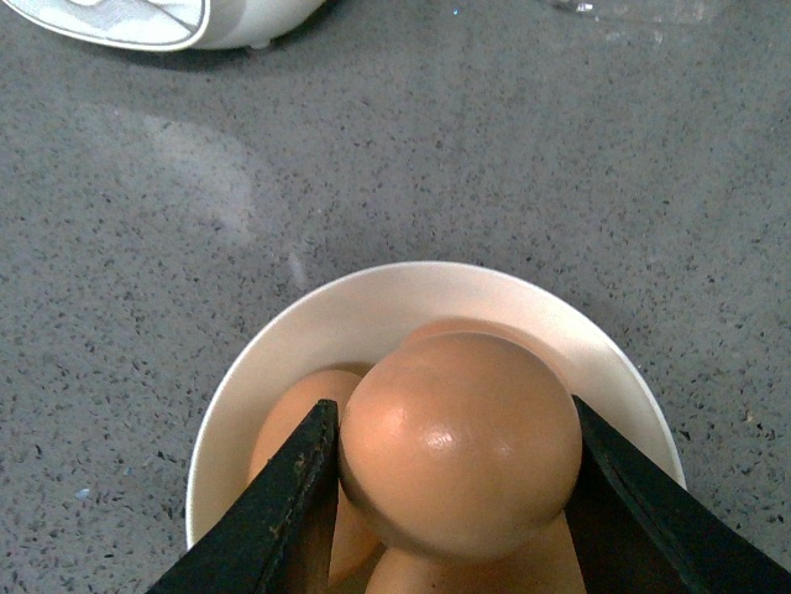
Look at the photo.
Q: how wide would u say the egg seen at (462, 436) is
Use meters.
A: About 0.041m
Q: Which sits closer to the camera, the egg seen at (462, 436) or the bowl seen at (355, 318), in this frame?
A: The egg
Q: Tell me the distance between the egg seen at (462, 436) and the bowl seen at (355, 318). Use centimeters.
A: About 7.7cm
